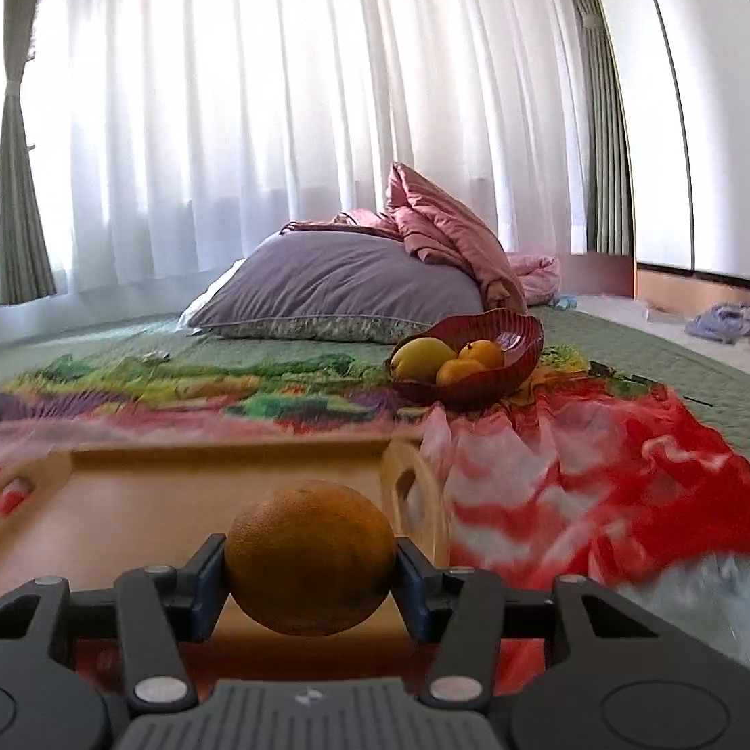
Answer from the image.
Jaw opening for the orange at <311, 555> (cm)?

about 4.3 cm

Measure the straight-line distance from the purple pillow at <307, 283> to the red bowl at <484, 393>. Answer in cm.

about 61.2 cm

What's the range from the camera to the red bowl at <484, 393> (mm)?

about 566 mm

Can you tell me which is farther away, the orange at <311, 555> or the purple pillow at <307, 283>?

the purple pillow

